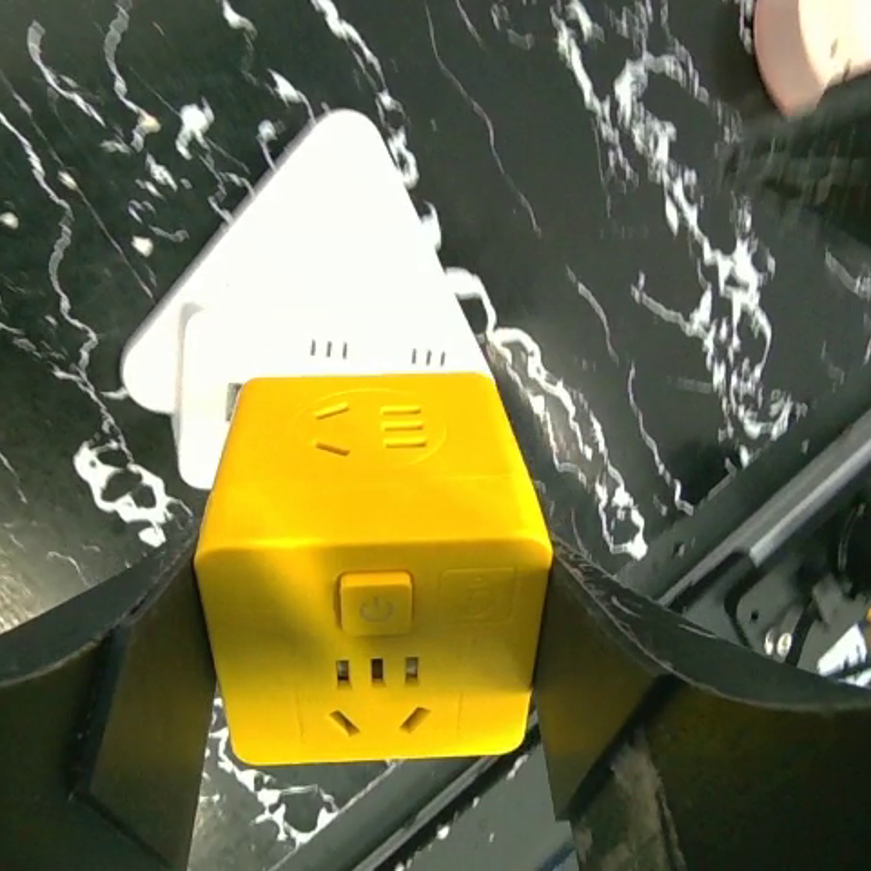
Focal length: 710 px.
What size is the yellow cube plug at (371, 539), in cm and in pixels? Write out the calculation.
True size ≈ 7.7 cm
Opposite edges: (365, 378), (381, 758)
Size in pixels = √((381 - 365)² + (758 - 378)²) = 380 px
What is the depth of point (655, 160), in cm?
36.1
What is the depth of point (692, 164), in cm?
36.9
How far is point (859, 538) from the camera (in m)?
0.396
